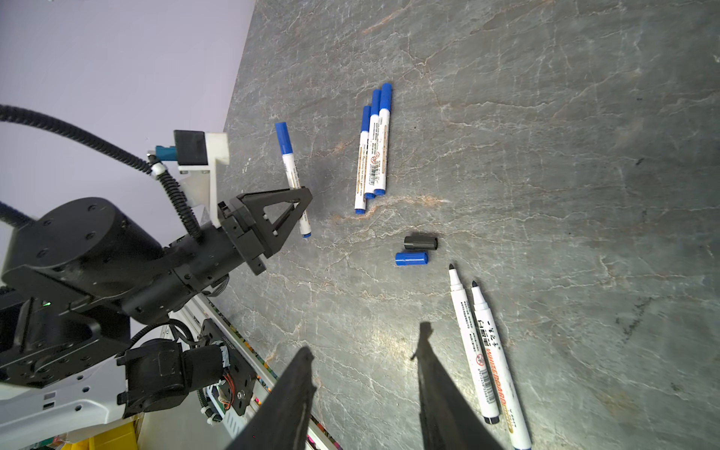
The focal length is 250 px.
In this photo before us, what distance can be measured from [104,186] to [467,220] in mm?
698

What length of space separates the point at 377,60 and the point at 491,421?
1.318 ft

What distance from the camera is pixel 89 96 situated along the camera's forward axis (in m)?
0.482

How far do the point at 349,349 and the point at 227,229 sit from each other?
0.196 metres

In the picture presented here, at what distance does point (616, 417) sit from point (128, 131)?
81.7cm

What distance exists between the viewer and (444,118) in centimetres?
28.3

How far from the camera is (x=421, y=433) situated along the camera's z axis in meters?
0.065

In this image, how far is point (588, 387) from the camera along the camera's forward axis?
187mm

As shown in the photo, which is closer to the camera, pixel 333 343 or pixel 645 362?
pixel 645 362

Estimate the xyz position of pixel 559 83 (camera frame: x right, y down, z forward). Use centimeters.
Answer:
(17.3, -11.0, 22.4)

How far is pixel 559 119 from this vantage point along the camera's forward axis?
22.0 centimetres

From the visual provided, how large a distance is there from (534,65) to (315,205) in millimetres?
302

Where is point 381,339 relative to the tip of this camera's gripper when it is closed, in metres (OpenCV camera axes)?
(0.020, 0.082, 0.196)

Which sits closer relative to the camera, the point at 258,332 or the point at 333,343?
the point at 333,343

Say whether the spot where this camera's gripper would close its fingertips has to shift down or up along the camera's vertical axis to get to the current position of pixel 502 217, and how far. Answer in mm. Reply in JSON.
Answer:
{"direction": "up", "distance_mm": 50}

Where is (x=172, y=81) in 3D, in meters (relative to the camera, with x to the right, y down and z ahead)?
(-0.429, -0.282, 0.562)

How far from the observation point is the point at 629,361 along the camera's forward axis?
177mm

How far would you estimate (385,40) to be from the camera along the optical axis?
1.152 feet

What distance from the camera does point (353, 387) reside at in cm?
30.3

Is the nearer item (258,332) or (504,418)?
(504,418)

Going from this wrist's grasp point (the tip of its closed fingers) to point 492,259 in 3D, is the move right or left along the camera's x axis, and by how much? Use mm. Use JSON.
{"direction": "right", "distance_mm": 120}

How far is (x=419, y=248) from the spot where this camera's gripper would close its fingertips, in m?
0.186

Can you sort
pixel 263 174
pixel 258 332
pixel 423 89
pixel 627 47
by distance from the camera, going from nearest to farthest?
pixel 627 47 → pixel 423 89 → pixel 258 332 → pixel 263 174

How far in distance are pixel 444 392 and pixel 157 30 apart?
77.1cm

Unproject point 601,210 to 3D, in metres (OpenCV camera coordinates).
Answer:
(0.184, -0.005, 0.196)

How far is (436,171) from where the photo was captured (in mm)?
280

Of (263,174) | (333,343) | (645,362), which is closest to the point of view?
(645,362)
